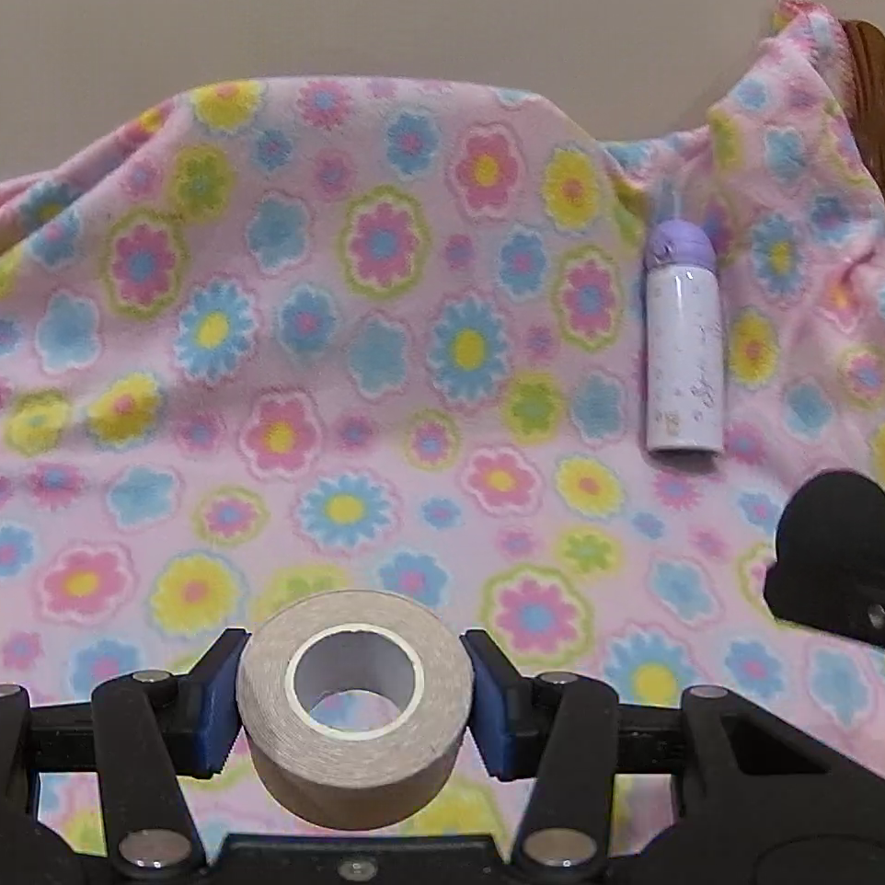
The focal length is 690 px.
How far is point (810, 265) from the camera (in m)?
0.448
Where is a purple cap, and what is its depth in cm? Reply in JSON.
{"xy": [680, 247], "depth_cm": 48.2}
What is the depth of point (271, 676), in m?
0.128
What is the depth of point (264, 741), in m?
0.118
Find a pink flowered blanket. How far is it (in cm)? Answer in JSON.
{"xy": [334, 366], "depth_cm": 49.3}
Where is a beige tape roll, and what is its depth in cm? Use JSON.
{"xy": [350, 752], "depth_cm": 11.7}
